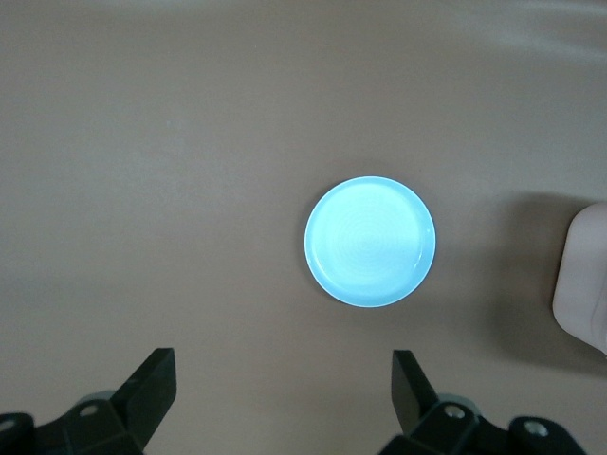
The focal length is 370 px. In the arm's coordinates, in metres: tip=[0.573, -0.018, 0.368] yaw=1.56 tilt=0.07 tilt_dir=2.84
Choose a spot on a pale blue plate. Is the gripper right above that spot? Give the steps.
Pale blue plate: at (370, 242)
Spot straight below the gripper: (294, 269)
Offset right in the image ~ 0.111 m
Offset up in the image ~ 0.038 m
Image right, in the arm's axes = (cos(yaw), sin(yaw)) = (cos(1.56), sin(1.56)) = (0.011, 1.000)
Image up, in the arm's axes = (-sin(yaw), cos(yaw)) = (-1.000, 0.011)
Move = offset right * image right + offset up * image up = 0.111 * (0.011, 1.000) + 0.038 * (-1.000, 0.011) = (-0.037, 0.111) m
Goal = tip + move = (0.573, -0.018) + (-0.037, 0.111) = (0.536, 0.093) m
Distance to move = sqrt((-0.037)**2 + 0.111**2) = 0.117 m
Lined up (within 0.02 m)? 0.117 >= 0.02, so no
